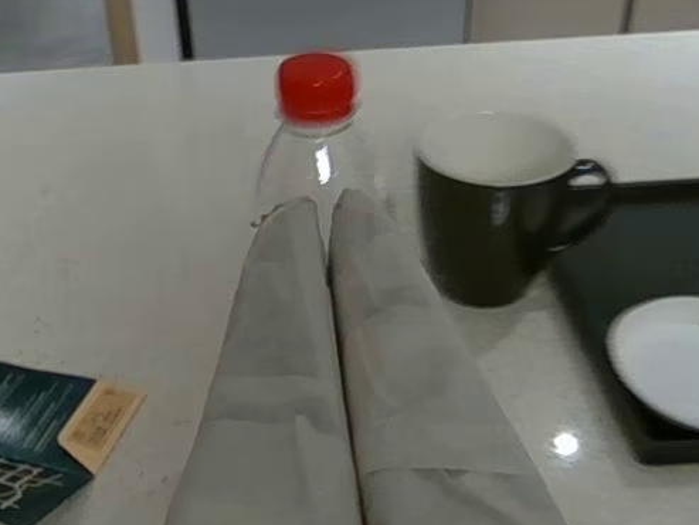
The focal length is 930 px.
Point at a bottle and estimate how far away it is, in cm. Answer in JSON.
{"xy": [316, 158], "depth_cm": 38.2}
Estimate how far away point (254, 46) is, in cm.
213.3
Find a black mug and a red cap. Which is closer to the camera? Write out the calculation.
Black mug: at (512, 193), depth ≈ 50.4 cm
Red cap: at (316, 90), depth ≈ 36.4 cm
Depths: 36.4 < 50.4
Answer: red cap
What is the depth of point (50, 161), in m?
0.757
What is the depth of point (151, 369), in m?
0.541
